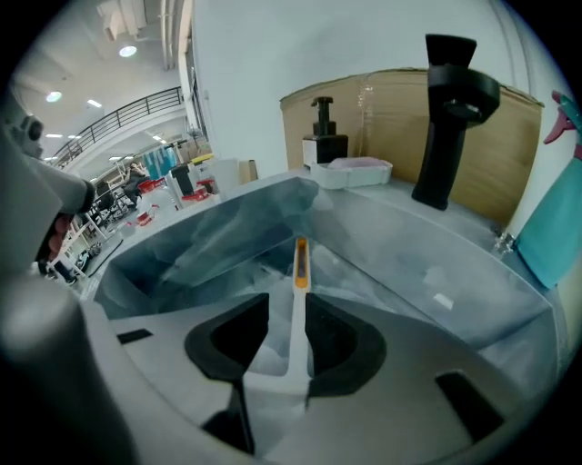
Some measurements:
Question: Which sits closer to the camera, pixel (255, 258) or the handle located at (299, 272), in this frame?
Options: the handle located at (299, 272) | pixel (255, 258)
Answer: the handle located at (299, 272)

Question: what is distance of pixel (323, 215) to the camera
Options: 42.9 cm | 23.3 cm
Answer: 23.3 cm

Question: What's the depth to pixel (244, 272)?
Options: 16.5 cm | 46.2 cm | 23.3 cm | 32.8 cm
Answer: 23.3 cm

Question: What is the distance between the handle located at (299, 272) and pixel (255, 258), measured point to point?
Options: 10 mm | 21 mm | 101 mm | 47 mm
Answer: 101 mm

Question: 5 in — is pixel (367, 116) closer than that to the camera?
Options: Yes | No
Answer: No

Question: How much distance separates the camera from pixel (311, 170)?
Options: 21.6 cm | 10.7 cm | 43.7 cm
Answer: 21.6 cm

